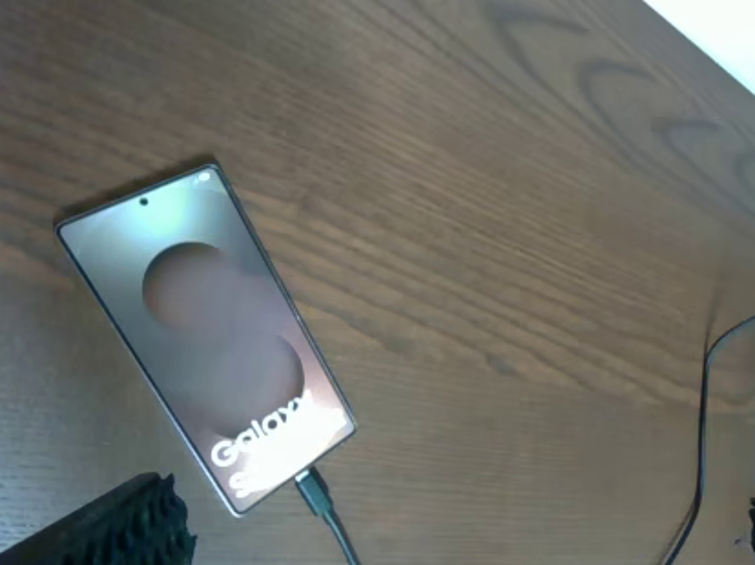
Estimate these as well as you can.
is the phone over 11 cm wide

No

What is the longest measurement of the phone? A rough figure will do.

Roughly 16 cm

